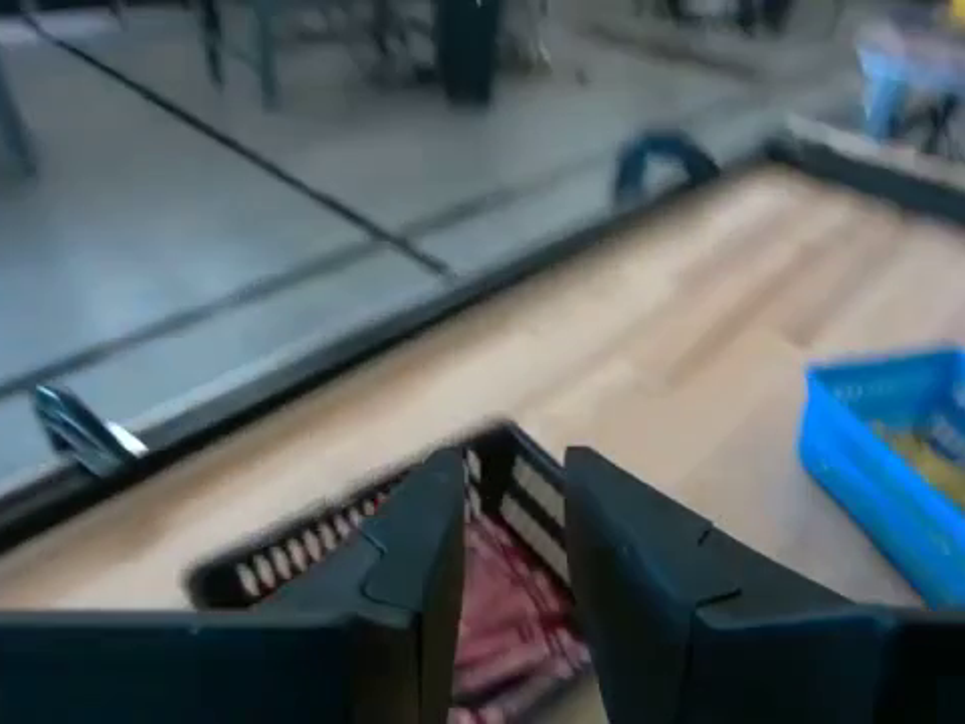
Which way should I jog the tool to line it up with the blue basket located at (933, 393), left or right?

Right.

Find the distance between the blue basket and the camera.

37.7 cm.

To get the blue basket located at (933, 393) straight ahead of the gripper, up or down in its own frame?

Down.

